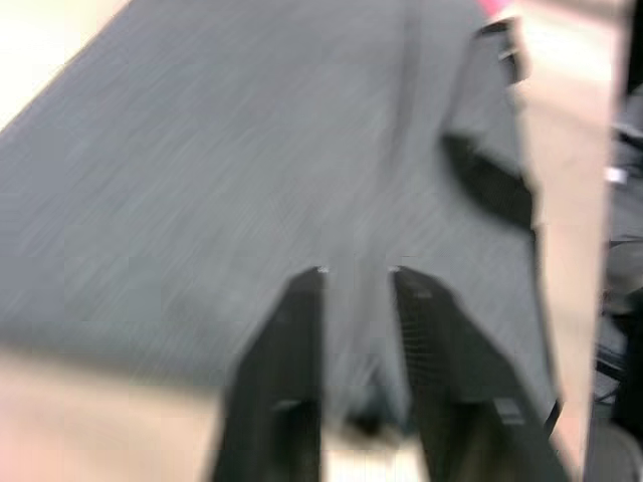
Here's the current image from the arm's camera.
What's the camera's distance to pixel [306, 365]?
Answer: 62 mm.
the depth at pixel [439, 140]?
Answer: 223 mm.
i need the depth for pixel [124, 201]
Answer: 145 mm.
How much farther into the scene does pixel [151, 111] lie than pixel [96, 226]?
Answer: 29 mm.
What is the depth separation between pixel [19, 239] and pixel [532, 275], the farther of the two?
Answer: 62 mm.
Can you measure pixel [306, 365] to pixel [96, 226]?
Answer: 113 mm.
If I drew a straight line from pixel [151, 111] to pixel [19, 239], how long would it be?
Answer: 72 mm.
